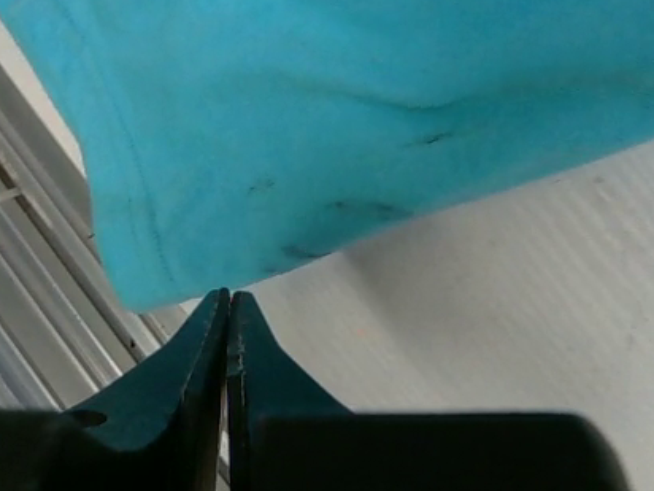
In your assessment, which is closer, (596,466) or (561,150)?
(596,466)

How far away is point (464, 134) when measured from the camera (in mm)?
158

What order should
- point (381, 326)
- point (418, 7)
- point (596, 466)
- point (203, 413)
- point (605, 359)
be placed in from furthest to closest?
1. point (381, 326)
2. point (605, 359)
3. point (418, 7)
4. point (203, 413)
5. point (596, 466)

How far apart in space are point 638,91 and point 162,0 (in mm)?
125

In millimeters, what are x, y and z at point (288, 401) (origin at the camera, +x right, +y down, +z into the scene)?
(-5, 21, 84)

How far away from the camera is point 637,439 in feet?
0.564

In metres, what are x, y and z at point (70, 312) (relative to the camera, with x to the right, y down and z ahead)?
(-0.107, 0.028, 0.250)

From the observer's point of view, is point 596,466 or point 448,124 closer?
point 596,466

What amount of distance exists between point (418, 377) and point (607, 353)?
0.052 meters

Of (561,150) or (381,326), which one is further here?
(381,326)

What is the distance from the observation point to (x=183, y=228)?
0.191m

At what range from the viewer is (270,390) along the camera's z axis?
8.8cm

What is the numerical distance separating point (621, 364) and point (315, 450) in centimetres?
15.6

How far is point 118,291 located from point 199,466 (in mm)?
155

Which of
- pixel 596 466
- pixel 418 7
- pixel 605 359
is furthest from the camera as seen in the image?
pixel 605 359

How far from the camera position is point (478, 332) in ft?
0.592

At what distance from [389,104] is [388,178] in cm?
1.9

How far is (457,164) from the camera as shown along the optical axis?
0.524ft

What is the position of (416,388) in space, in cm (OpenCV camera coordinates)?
(2.7, 4.3, 19.3)

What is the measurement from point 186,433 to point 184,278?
0.128 meters

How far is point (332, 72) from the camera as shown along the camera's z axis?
16.1cm

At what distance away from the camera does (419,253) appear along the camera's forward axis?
0.181m

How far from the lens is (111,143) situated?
195 millimetres
